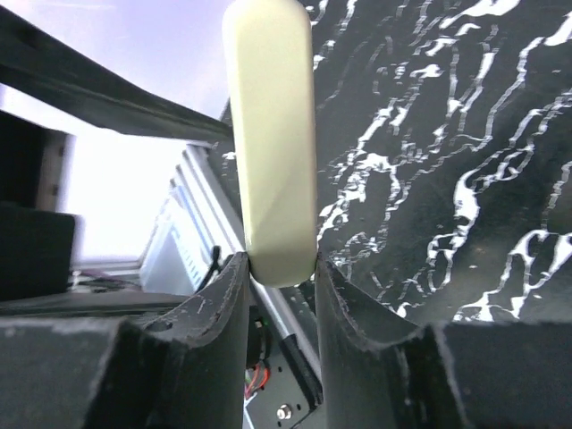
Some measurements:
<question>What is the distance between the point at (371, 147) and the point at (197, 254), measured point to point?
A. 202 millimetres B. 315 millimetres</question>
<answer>B.</answer>
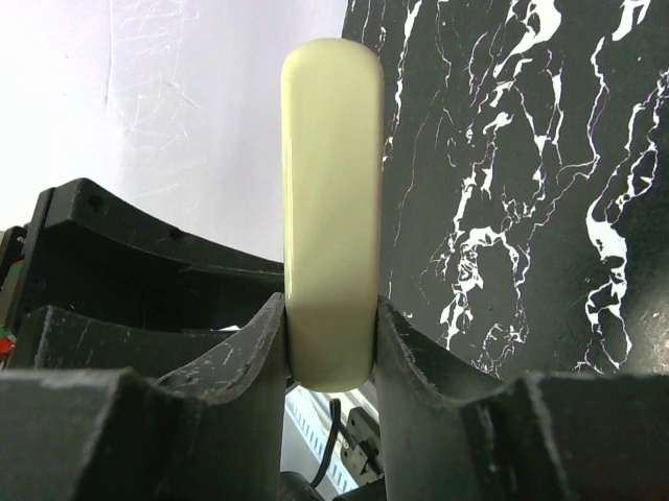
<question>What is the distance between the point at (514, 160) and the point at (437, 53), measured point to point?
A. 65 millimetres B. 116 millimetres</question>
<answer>B.</answer>
